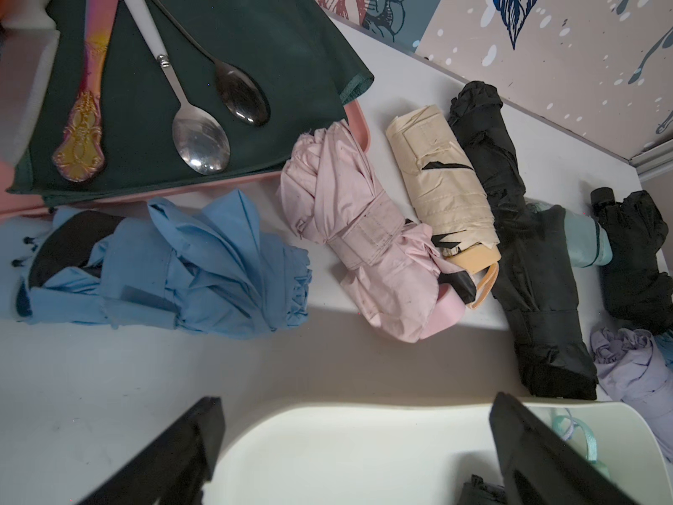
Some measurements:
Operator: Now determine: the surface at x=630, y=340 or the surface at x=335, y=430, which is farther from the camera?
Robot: surface at x=630, y=340
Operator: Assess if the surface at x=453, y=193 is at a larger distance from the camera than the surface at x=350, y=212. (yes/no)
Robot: yes
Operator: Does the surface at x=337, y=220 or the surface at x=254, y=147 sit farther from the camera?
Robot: surface at x=254, y=147
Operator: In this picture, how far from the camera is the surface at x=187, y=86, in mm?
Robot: 240
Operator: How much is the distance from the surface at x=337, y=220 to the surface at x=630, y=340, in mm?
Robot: 381
